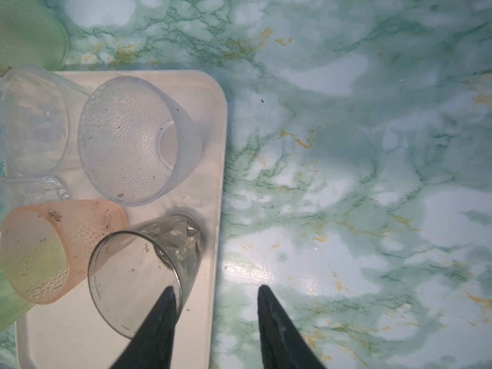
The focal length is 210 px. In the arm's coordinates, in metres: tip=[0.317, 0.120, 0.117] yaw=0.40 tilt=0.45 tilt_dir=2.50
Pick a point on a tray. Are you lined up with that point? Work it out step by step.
Tray: at (65, 336)
Going straight down, the gripper lands at: (239, 225)
Error right in the image ~ -0.231 m
Error up in the image ~ -0.155 m
Image right, in the arm's axes = (cos(yaw), sin(yaw)) = (cos(0.40), sin(0.40)) = (0.921, 0.389)
Image up, in the arm's axes = (-sin(yaw), cos(yaw)) = (-0.389, 0.921)
Move = error right * image right + error up * image up = -0.231 * (0.921, 0.389) + (-0.155) * (-0.389, 0.921) = (-0.152, -0.233) m
Goal = tip + move = (0.317, 0.120) + (-0.152, -0.233) = (0.165, -0.113) m
Distance to move = sqrt((-0.152)**2 + (-0.233)**2) = 0.278 m
Lined up (within 0.02 m)? 0.278 >= 0.02, so no
